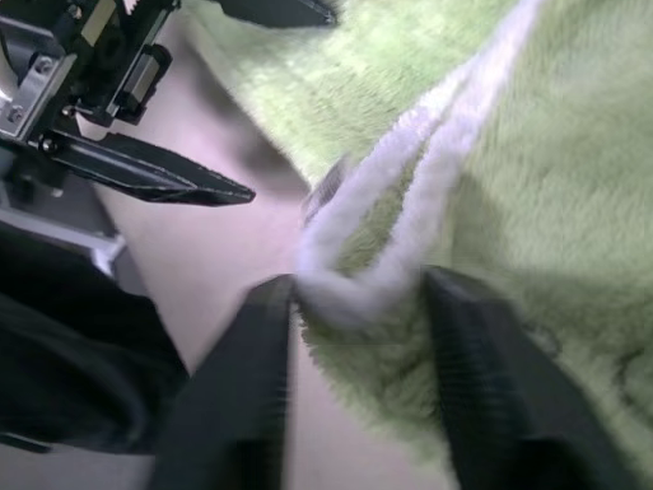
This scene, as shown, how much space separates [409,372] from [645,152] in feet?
0.207

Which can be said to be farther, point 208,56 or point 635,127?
point 208,56

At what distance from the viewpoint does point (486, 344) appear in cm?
7.2

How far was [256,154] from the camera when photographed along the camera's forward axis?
0.198 metres

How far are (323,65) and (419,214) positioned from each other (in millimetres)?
97

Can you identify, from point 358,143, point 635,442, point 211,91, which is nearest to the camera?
point 635,442

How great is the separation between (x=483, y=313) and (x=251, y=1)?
0.554ft

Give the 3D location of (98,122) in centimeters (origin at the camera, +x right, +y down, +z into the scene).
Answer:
(-8.9, -4.8, 19.4)

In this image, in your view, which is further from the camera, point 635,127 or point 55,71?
point 55,71

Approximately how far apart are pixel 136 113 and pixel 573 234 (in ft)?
0.563

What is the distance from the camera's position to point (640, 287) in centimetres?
9.0

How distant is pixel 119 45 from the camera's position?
0.198 m

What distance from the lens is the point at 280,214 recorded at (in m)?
0.182

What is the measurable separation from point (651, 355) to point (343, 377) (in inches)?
2.14

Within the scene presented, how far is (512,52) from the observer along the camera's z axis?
0.368 feet

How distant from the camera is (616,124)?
0.335 feet

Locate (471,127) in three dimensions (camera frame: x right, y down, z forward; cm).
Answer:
(3.2, -2.6, 11.3)

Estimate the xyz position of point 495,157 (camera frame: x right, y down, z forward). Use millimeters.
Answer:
(37, -19, 110)

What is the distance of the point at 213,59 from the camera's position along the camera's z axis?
23.0 centimetres

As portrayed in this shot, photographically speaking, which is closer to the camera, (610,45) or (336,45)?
(610,45)

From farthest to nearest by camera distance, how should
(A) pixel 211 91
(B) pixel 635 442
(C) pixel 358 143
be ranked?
(A) pixel 211 91, (C) pixel 358 143, (B) pixel 635 442

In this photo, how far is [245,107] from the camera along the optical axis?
0.208 m
